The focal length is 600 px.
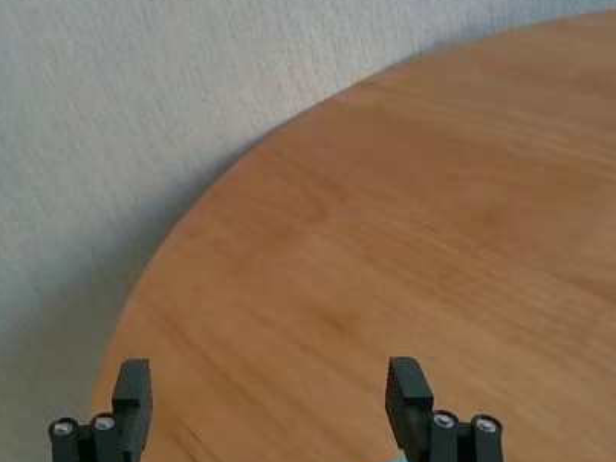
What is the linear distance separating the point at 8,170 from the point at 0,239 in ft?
0.19

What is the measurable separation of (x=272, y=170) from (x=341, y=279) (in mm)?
132

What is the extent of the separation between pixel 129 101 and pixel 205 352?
202 millimetres

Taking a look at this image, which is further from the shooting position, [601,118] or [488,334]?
[601,118]

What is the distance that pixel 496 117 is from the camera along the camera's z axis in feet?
1.43

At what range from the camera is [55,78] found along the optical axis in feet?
1.30

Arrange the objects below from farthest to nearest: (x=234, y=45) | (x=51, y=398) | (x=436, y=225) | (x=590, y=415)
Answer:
(x=51, y=398) → (x=234, y=45) → (x=436, y=225) → (x=590, y=415)

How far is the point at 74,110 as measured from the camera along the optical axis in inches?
16.29

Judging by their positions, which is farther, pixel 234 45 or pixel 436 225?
pixel 234 45

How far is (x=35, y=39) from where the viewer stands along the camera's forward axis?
1.234 feet

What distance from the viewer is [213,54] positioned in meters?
0.44

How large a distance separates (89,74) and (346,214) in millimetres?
205

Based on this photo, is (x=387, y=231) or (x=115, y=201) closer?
(x=387, y=231)

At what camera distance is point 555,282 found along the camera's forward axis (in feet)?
1.06

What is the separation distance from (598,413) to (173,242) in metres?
0.28

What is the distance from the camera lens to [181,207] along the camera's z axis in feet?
1.64

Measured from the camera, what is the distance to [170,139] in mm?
463

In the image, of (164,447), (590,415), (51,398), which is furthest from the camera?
(51,398)

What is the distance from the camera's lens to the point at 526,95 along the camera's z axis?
1.458 feet

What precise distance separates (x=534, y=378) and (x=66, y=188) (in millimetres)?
340

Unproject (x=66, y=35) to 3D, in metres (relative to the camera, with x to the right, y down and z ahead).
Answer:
(-0.163, -0.132, 0.385)

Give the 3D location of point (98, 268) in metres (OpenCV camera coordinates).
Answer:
(-0.177, 0.032, 0.491)

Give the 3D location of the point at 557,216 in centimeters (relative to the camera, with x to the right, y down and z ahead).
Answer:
(13.8, -0.8, 35.4)
